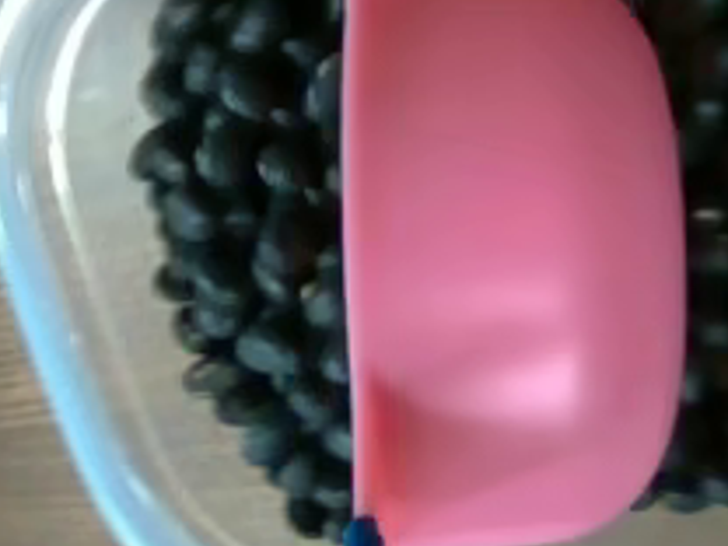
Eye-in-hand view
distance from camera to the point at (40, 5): 154 mm.
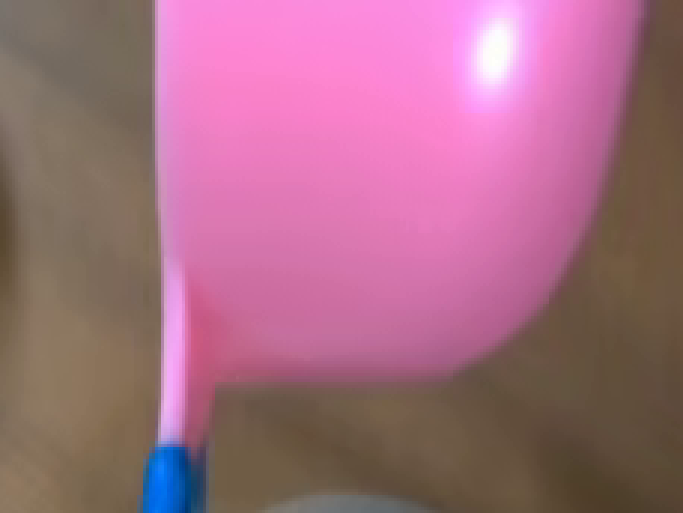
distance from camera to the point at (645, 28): 359 mm.
